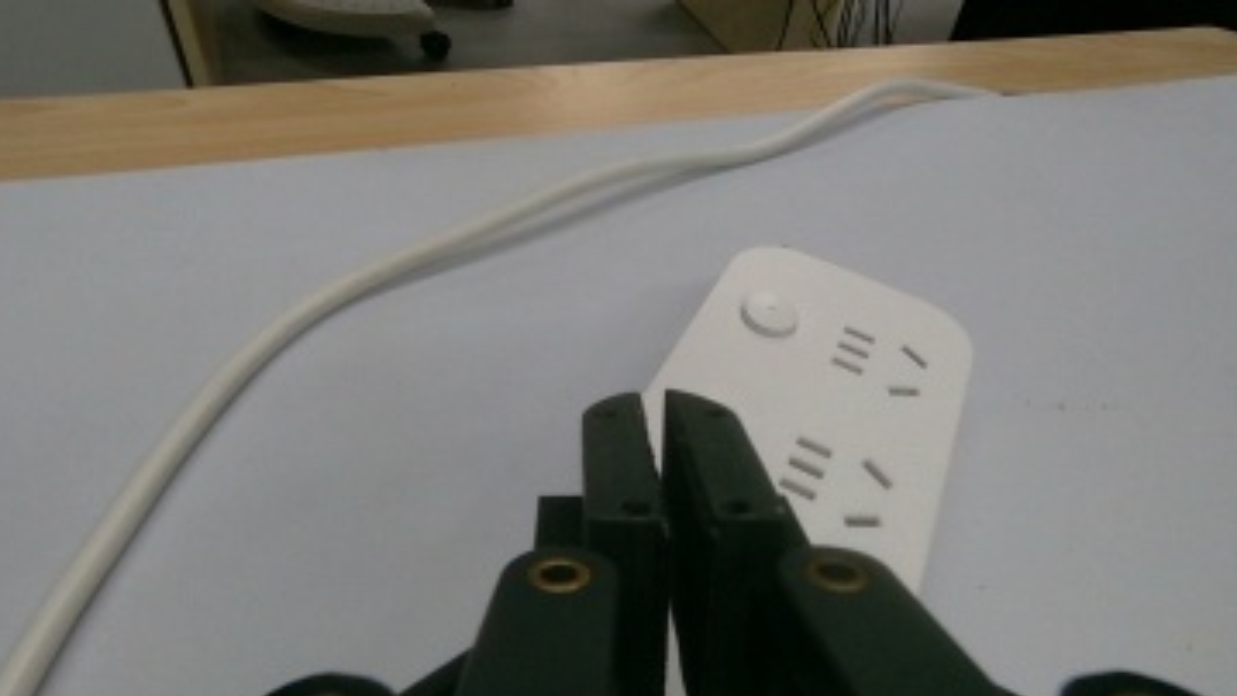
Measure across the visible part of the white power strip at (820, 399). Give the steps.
True size ≈ 6.5 cm
Edge pixels: (684, 336), (946, 458)
Size in pixels = √((946 − 684)² + (458 − 336)²) = 289 px
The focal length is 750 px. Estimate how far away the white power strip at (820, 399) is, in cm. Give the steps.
Depth = focal length × true size ÷ size in pixels = 750 × 6.5 ÷ 289 = 16.9 cm
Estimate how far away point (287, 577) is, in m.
0.165
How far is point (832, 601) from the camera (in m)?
0.066
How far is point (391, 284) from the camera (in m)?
0.229
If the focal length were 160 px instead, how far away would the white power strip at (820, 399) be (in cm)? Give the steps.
Depth = focal length × true size ÷ size in pixels = 160 × 6.5 ÷ 289 = 3.6 cm
